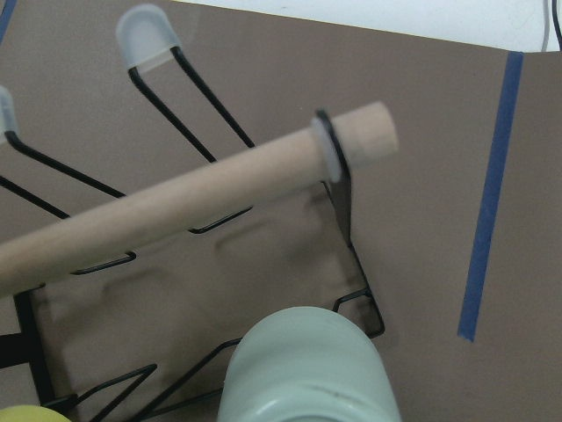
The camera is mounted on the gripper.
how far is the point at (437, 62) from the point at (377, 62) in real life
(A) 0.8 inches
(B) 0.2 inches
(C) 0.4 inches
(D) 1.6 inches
D
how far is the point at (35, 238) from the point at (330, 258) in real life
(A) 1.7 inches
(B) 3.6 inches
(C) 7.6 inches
C
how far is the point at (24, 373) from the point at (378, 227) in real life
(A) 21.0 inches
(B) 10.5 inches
B
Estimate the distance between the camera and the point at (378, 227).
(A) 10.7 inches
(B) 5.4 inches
A
